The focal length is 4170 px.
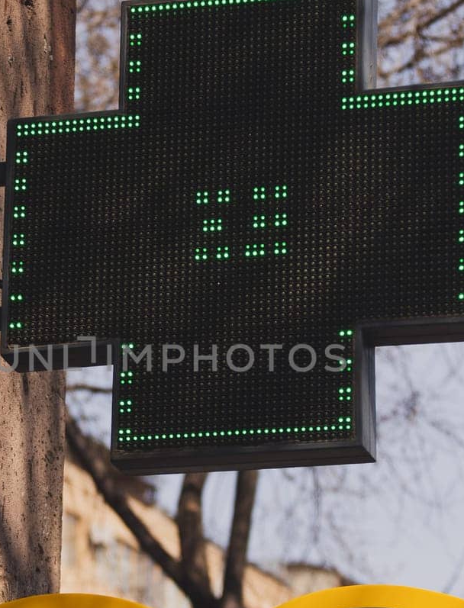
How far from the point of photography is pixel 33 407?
13.5 metres

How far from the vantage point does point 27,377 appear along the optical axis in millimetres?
13466

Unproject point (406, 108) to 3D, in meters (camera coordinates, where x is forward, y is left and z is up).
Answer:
(10.66, -0.45, 0.50)

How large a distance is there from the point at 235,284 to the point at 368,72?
79 centimetres

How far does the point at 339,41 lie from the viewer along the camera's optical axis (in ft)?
36.2

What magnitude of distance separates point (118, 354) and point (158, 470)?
0.33 metres

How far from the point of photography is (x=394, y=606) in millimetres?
9648

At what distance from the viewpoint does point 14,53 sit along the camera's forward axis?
44.9 feet

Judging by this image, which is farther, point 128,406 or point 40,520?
point 40,520

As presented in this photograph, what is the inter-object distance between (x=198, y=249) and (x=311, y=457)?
85 cm

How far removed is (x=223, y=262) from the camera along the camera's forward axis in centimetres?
1062

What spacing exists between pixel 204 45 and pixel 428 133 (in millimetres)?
906

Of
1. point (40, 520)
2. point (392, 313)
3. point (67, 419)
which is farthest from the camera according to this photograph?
point (67, 419)

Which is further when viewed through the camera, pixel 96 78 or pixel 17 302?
pixel 96 78

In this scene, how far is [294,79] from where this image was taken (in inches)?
432

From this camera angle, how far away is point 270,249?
416 inches

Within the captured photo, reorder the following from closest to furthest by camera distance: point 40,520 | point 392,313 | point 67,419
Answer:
point 392,313, point 40,520, point 67,419

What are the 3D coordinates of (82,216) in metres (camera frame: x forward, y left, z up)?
(10.96, 0.39, 0.23)

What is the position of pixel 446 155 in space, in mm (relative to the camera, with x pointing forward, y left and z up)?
(10515, -539, 375)

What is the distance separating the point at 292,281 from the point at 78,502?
68180 millimetres

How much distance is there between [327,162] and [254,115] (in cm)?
34

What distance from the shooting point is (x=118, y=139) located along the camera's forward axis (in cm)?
1105
